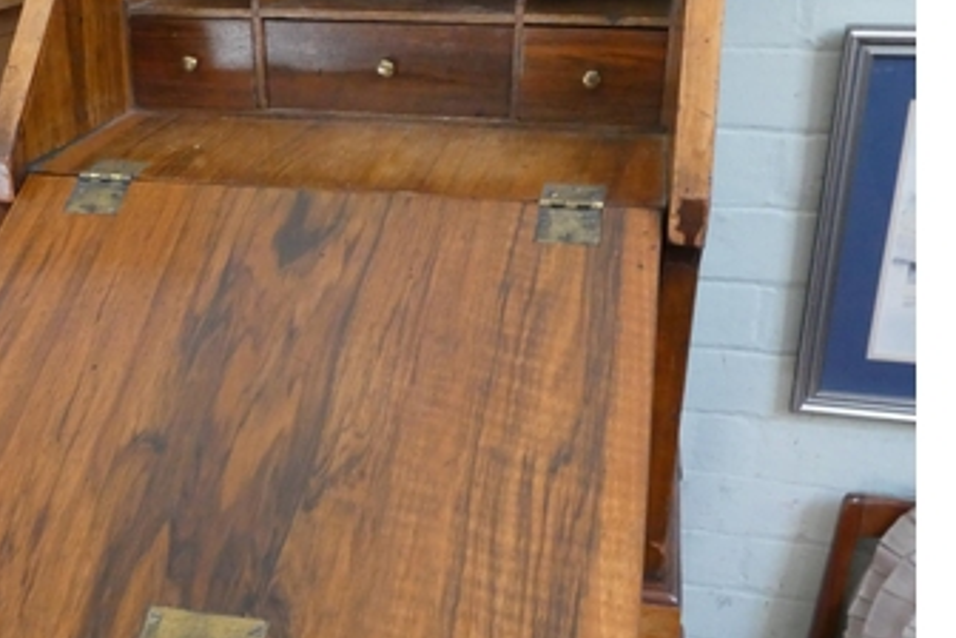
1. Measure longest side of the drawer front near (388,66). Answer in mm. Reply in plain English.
From one end to the other, the drawer front near (388,66) is roughly 185 mm.
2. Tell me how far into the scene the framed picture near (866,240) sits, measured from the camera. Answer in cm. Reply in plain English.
The depth of the framed picture near (866,240) is 131.7 cm.
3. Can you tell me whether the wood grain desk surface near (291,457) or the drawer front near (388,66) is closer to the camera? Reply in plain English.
Of the wood grain desk surface near (291,457) and the drawer front near (388,66), the camera is closer to the wood grain desk surface.
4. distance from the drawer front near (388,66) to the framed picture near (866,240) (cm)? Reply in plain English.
In the real scene, the drawer front near (388,66) and the framed picture near (866,240) are separated by 47.0 cm, point to point.
